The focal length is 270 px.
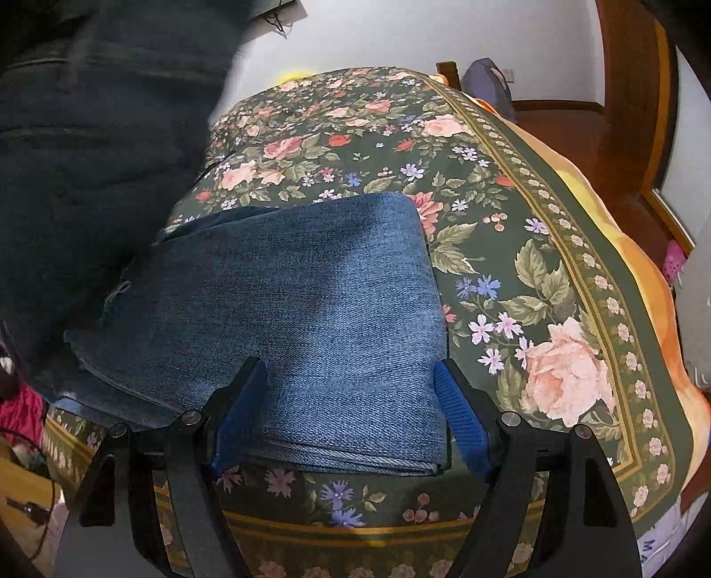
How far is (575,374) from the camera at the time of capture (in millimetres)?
99

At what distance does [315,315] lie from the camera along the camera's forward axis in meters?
0.130

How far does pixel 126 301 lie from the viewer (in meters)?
0.166

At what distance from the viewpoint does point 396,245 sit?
14.5cm

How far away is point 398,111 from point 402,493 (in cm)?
41.6

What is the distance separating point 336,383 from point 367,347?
0.067 feet

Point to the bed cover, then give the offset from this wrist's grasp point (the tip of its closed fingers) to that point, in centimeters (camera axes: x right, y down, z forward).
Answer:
(510,231), offset (10.9, -7.9, 2.9)

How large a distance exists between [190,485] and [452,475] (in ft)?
0.330

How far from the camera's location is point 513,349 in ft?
0.391

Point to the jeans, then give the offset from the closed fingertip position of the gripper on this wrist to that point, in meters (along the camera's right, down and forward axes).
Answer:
(310, 320), offset (-0.018, -0.024, -0.001)

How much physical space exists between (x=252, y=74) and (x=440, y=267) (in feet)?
5.279

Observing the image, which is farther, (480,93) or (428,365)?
(480,93)

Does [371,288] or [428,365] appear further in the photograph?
[371,288]

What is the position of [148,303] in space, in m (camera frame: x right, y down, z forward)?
(-0.141, 0.006, 0.158)

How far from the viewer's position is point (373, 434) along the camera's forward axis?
94mm

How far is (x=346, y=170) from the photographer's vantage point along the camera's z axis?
0.277m

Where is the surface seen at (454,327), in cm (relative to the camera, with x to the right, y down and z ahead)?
(5.7, 1.8, 13.8)

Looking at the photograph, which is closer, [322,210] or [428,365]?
[428,365]

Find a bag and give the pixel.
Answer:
(489, 84)

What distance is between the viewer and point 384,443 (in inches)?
3.59
